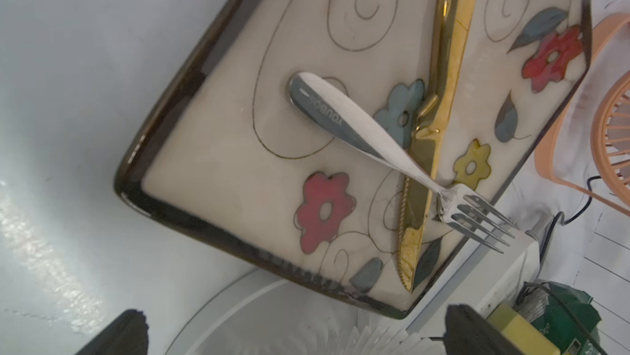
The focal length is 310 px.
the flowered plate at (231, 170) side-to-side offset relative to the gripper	17mm left
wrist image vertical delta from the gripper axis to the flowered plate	28mm up
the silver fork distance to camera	198mm
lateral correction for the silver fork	right
